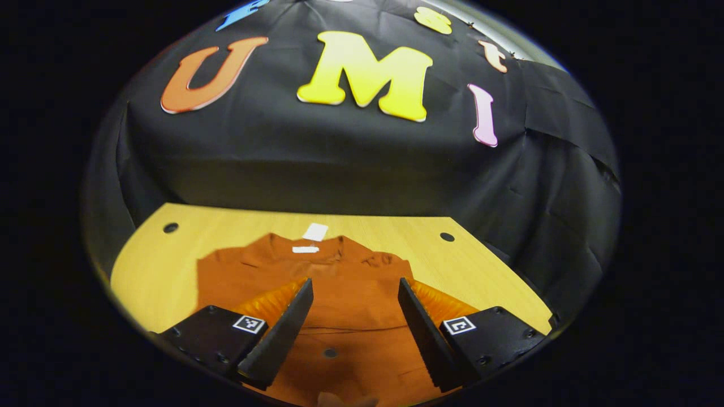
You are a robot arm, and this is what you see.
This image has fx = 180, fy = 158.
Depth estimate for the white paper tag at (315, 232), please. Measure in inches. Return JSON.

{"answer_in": 17.0}

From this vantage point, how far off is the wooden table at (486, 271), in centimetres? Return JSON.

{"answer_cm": 37.1}

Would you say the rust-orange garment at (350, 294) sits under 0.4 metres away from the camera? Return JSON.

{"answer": true}

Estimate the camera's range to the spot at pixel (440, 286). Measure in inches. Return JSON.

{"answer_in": 12.4}

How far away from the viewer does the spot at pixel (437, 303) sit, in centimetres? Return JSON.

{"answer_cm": 9.2}

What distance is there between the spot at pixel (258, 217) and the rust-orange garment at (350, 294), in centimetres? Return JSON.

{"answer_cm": 33.5}

